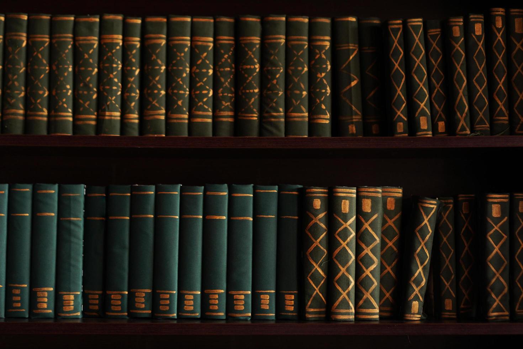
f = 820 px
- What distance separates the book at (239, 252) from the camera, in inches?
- It's about 52 in away.
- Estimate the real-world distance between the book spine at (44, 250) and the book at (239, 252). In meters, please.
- roughly 0.31 m
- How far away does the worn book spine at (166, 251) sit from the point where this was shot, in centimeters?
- Approximately 131 cm.
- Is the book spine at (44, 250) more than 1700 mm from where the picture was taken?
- Nope
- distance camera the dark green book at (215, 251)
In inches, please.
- Its depth is about 52 in.
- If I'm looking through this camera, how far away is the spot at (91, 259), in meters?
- I'd say 1.33 m.
